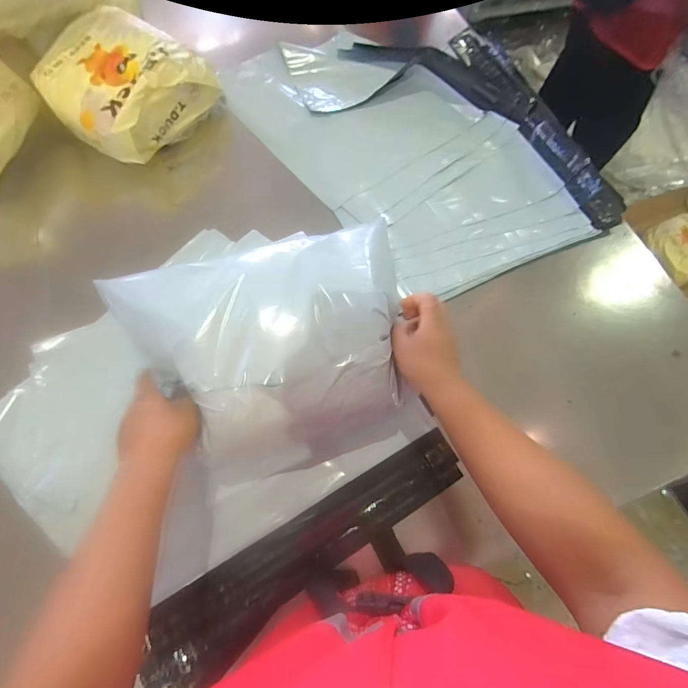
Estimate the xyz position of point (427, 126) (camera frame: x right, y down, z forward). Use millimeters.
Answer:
(165, -428, 771)

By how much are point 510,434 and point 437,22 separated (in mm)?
1491

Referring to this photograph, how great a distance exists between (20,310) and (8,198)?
0.790 ft

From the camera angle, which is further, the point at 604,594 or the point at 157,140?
the point at 157,140

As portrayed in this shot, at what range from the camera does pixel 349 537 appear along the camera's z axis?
0.50 m

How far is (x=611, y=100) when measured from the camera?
135.8cm

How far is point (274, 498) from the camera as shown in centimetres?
51.2

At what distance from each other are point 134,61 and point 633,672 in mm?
945

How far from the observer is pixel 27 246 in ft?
2.67

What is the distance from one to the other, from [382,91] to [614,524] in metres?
0.82

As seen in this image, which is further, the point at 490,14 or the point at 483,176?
the point at 490,14

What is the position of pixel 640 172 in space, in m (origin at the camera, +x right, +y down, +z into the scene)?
(1.294, -0.750, 1.711)

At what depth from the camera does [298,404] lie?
436 mm

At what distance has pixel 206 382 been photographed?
435mm

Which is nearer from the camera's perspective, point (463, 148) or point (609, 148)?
point (463, 148)

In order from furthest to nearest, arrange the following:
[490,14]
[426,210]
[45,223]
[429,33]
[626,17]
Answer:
1. [490,14]
2. [429,33]
3. [626,17]
4. [45,223]
5. [426,210]

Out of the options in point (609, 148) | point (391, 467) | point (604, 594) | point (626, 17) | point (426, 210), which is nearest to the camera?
point (604, 594)

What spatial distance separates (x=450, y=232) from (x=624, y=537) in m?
0.54

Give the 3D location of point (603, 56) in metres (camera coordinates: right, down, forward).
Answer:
(0.861, -0.954, 1.300)

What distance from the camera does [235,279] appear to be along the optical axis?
467 millimetres

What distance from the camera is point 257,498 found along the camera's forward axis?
51.0 cm

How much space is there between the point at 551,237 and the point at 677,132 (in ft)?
4.30

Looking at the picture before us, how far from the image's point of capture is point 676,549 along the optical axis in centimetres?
136.6
